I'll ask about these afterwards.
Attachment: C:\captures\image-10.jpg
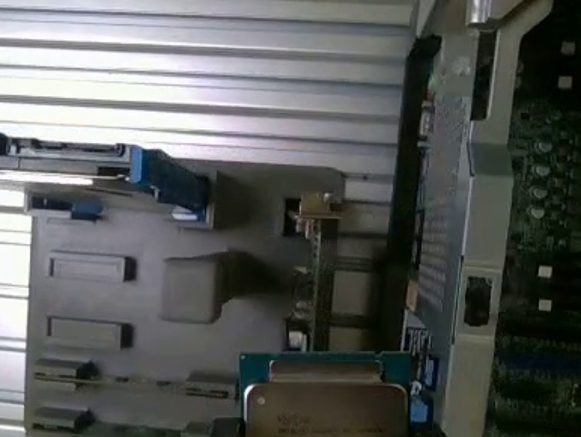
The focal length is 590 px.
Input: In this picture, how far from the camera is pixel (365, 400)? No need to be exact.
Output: Approximately 0.14 m
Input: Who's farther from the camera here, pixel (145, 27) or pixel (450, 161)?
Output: Pixel (145, 27)
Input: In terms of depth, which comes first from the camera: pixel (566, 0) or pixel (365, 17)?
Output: Pixel (566, 0)
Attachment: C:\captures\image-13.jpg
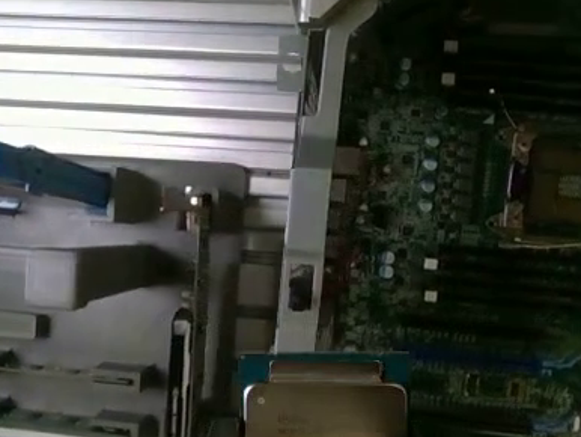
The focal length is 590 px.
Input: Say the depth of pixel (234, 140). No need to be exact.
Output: Approximately 0.43 m
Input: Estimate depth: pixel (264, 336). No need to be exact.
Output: Approximately 0.42 m
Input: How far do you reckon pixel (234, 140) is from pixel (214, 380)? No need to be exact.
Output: Approximately 0.17 m
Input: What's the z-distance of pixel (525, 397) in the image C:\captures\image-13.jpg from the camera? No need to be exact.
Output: Approximately 0.38 m
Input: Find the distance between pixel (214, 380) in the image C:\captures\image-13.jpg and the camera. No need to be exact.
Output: Approximately 0.42 m
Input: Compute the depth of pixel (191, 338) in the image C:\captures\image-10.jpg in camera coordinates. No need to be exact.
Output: Approximately 0.41 m
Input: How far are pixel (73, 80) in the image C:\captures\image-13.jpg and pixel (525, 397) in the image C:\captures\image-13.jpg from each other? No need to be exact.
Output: Approximately 0.39 m
